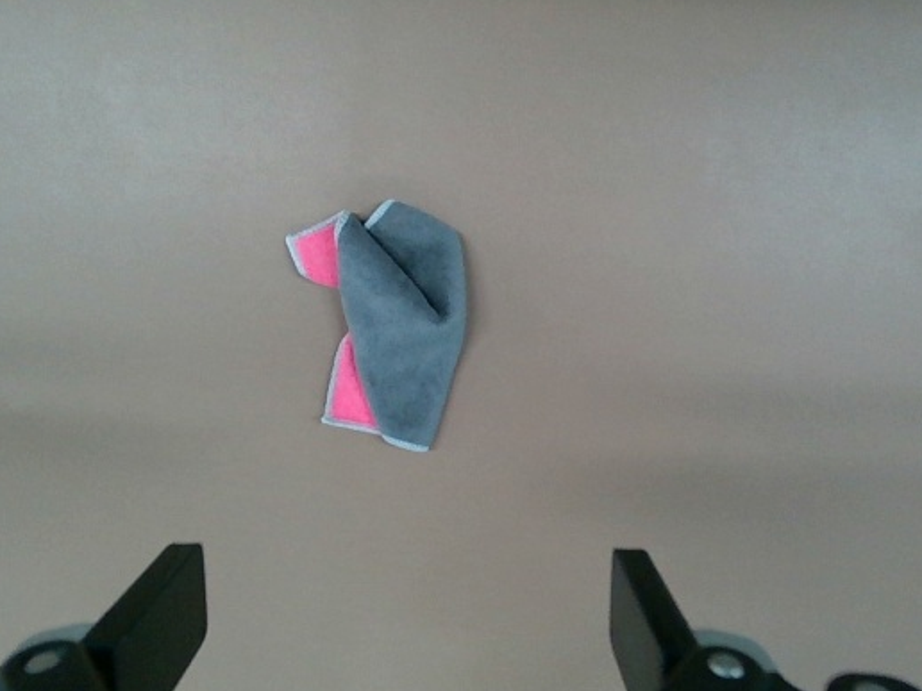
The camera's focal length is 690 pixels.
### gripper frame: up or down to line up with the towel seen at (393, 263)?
In the end effector's frame, pointing straight at the towel seen at (393, 263) requires the gripper to move up.

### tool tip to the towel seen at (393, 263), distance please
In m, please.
The towel seen at (393, 263) sits 0.416 meters from the gripper's fingertips.

